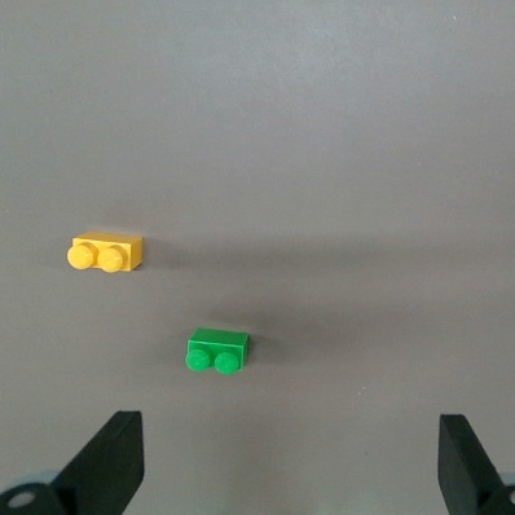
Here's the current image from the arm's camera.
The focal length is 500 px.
Edge to edge, the green brick spans 6.9 cm.
Along the camera's viewing axis, the green brick is 56.3 cm out.
